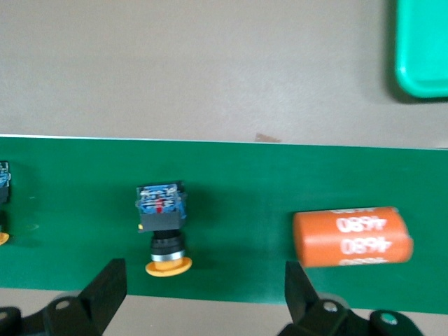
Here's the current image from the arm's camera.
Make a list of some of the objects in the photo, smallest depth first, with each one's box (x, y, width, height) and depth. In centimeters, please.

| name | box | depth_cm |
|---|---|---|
| orange cylinder | [293, 207, 120, 60] | 20.9 |
| green plastic tray | [0, 137, 448, 177] | 25.1 |
| green plastic tray | [396, 0, 52, 98] | 29.2 |

